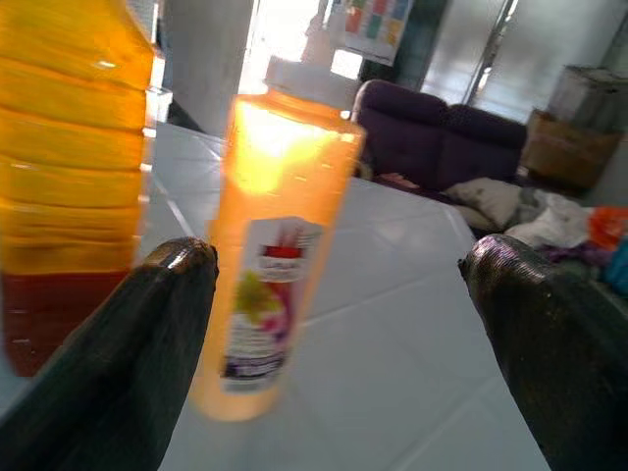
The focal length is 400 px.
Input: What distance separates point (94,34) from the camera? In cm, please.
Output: 12.4 centimeters
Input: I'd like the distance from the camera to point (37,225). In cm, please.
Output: 14.4 centimeters
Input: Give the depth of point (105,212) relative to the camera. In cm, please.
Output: 15.0 centimeters
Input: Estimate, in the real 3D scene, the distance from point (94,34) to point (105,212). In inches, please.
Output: 2.4 inches
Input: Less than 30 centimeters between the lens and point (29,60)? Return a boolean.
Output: True
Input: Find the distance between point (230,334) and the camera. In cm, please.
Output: 17.7 centimeters
